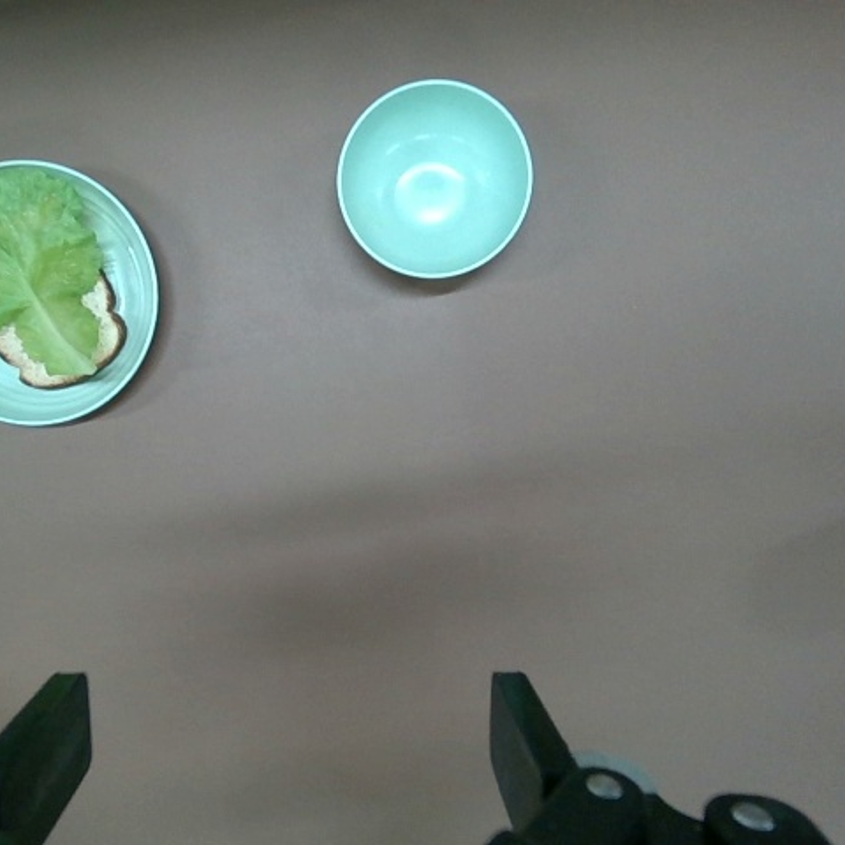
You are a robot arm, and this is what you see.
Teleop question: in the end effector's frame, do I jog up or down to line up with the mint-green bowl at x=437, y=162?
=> up
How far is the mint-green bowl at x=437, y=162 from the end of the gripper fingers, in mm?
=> 437 millimeters
